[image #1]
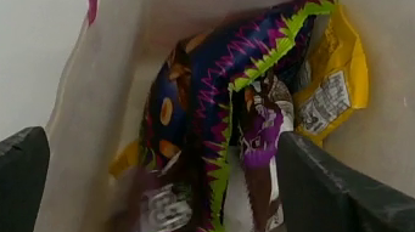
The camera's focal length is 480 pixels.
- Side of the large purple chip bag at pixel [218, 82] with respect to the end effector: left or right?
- Right
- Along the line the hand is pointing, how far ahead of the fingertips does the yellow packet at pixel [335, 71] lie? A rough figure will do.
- 0.09 metres
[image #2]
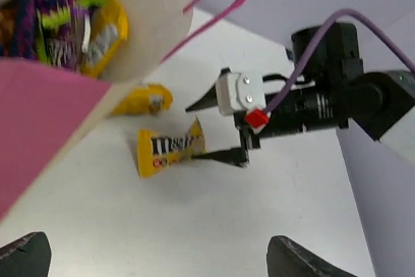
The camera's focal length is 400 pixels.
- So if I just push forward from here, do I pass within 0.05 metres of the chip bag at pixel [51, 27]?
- No
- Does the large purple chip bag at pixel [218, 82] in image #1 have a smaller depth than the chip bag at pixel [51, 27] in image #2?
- Yes
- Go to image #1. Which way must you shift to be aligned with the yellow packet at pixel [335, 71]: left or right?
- Right
